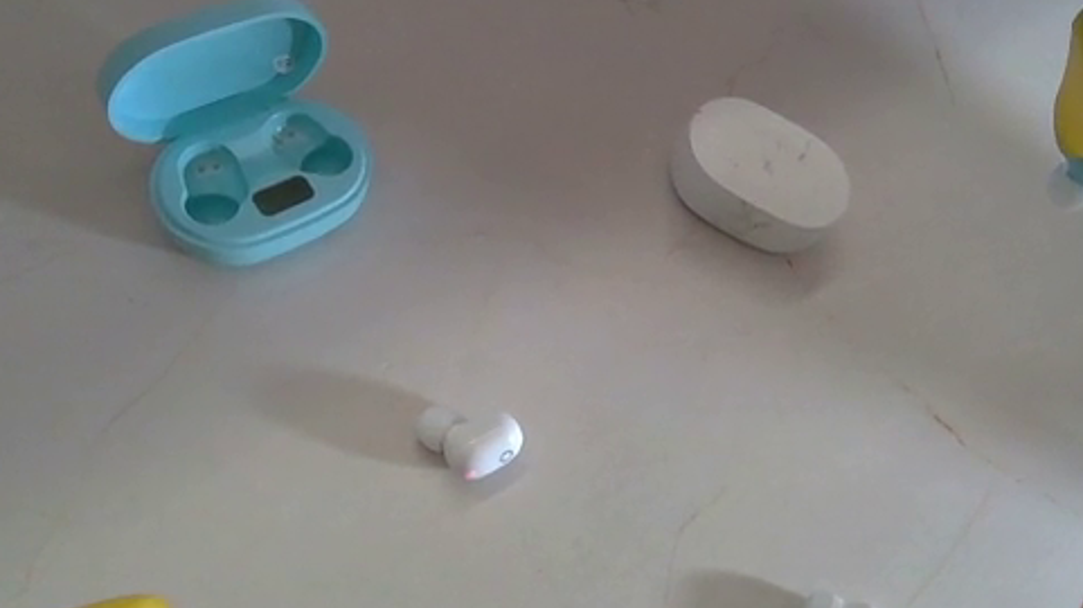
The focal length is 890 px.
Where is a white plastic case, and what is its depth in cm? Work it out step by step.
Pixel: (762, 174)
Edges: (680, 134), (835, 220)
Size in pixels = sqrt((835 - 680)^2 + (220 - 134)^2) = 177 px
Actual size: about 5.7 cm
Distance = focal length * actual size / size in pixels = 890 * 5.7 / 177 = 28.7 cm
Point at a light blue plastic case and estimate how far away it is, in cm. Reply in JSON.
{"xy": [239, 131], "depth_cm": 24.3}
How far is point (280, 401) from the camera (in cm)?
23.5
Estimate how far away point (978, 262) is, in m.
0.33
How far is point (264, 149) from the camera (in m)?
0.24
